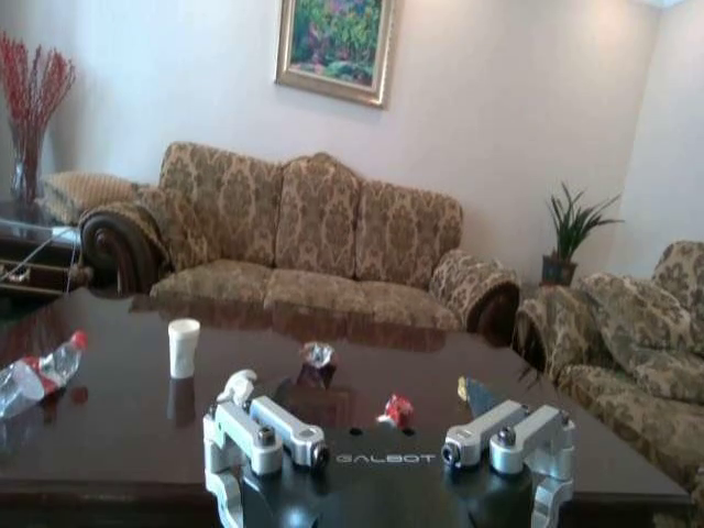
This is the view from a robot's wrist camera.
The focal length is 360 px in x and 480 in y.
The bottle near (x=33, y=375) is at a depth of 70.1 centimeters.
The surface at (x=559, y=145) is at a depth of 293.9 centimeters.
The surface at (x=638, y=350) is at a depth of 153.6 centimeters.
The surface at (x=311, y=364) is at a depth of 104.5 centimeters.
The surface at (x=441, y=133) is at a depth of 277.2 centimeters.
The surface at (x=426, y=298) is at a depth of 222.3 centimeters.
